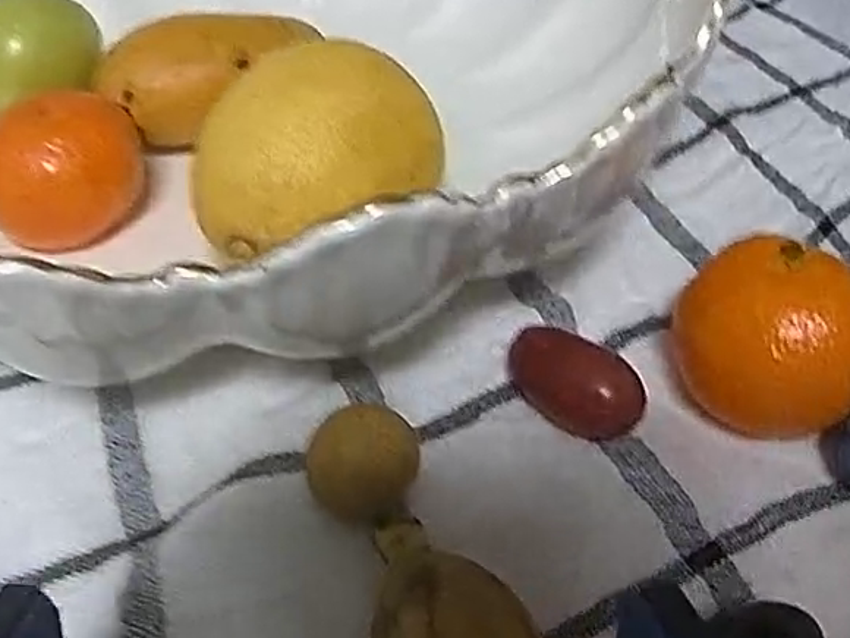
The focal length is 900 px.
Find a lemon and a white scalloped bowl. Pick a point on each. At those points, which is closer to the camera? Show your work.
Lemon: at (329, 128), depth ≈ 18.6 cm
White scalloped bowl: at (556, 28), depth ≈ 27.7 cm
Depths: 18.6 < 27.7
Answer: lemon
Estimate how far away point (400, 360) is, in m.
0.209
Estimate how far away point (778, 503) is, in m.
0.173
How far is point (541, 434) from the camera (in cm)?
19.1
